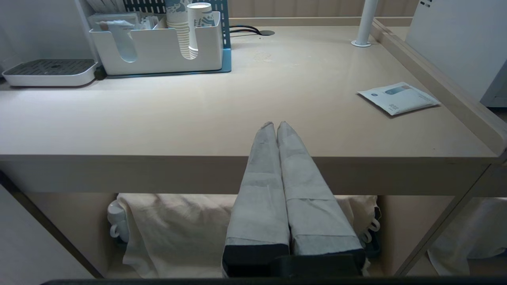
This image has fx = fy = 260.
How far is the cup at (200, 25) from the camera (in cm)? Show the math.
Real size ≈ 5.4 cm
Edges: (190, 26), (214, 25)
Size in the image = √((214 - 190)² + (26 - 25)²) = 24 px
Distance from the camera = focal length · real size / size in the image = 260 · 5.4 / 24 = 58.5 cm
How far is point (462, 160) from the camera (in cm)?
39.2
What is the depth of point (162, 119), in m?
0.476
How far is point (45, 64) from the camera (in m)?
0.616
